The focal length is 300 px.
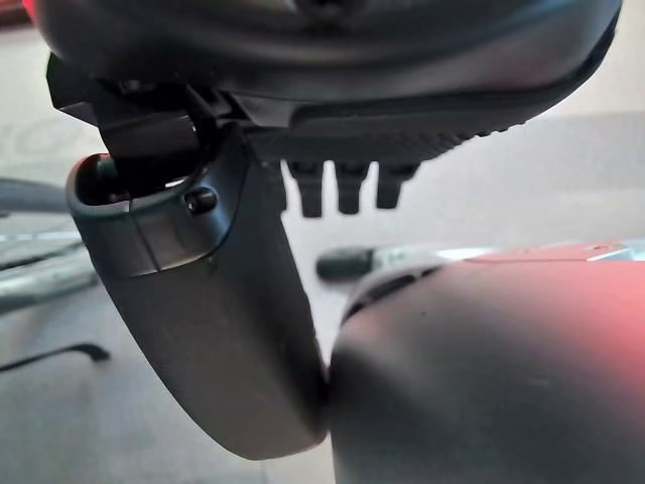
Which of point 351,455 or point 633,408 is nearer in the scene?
point 633,408

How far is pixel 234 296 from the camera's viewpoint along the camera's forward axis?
63 mm

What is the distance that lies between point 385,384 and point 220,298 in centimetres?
4.0

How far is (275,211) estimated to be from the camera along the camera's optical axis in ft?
0.240

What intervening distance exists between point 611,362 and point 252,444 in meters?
0.087

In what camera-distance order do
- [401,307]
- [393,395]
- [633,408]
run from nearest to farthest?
1. [633,408]
2. [393,395]
3. [401,307]

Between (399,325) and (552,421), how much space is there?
0.048m

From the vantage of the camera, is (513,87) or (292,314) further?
(292,314)

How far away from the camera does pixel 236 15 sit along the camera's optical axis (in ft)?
0.134

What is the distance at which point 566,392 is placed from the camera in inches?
1.78

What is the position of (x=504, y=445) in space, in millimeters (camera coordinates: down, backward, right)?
(29, -46, 27)

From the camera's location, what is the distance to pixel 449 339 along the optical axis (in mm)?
60

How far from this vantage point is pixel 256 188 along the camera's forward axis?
0.066 meters

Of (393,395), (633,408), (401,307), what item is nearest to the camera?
(633,408)

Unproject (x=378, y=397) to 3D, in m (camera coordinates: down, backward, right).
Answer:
(0.036, -0.076, 0.014)

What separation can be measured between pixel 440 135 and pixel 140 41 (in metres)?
0.057

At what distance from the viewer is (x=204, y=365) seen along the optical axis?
71 millimetres

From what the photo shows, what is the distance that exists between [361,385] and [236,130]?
0.070 m

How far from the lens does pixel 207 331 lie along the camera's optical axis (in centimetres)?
6.6

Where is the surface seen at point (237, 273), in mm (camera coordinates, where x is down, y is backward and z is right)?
(4, -62, -17)

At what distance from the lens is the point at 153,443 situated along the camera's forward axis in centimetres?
54.4

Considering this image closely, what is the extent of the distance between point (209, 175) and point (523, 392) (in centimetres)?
6.4

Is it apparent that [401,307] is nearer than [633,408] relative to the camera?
No
